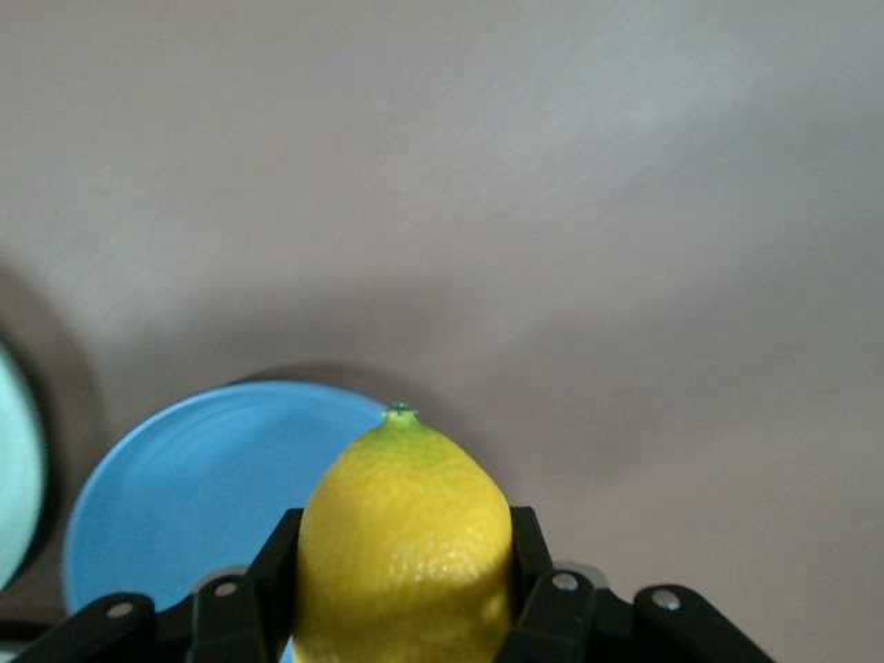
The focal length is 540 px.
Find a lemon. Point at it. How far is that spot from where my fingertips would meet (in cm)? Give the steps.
Where the fingertips would meet: pixel (410, 528), depth ≈ 16.4 cm
Lemon: pixel (404, 576), depth ≈ 11.4 cm
Forward = object depth − fingertip depth = 11.4 − 16.4 = -5.0 cm
Right of the fingertips ≈ 0.2 cm
Down from the fingertips ≈ -0.8 cm
Total distance = √(forward² + right² + down²) = √((-5.0)² + 0.2² + (-0.8)²) = 5.1 cm
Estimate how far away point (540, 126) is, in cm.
23.9
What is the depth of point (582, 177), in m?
0.24
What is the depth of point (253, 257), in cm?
24.6
